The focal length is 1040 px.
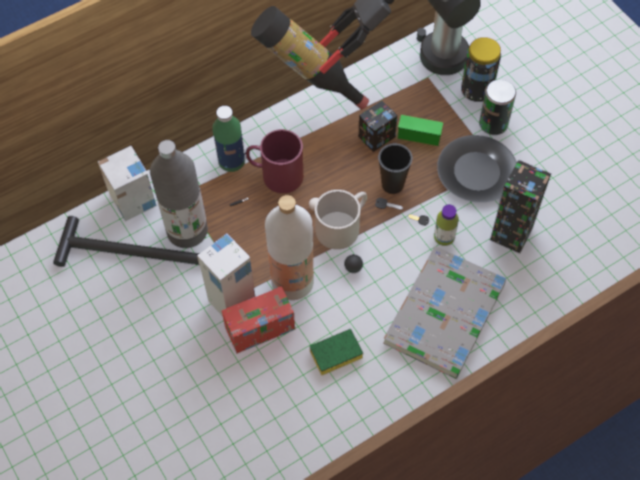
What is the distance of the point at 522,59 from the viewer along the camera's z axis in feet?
7.920

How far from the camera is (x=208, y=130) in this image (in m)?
2.877

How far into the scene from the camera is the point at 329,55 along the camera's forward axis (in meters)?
2.167

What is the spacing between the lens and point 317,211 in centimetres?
214.9

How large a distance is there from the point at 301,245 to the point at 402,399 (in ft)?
1.197

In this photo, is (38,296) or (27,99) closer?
(38,296)

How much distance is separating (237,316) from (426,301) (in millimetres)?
381

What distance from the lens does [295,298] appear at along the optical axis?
83.09 inches

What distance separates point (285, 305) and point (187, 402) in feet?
0.874

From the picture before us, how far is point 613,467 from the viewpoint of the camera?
8.494ft

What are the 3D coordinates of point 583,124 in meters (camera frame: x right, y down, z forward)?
(0.588, -0.258, 2.323)

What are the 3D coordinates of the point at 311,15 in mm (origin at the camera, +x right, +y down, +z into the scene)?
(-22, -591, 2739)

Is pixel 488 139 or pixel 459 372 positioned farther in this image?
pixel 488 139

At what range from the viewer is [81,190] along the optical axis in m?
2.760

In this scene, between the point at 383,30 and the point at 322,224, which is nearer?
the point at 322,224

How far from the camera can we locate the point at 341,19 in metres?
2.199

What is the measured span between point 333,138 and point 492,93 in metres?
0.361
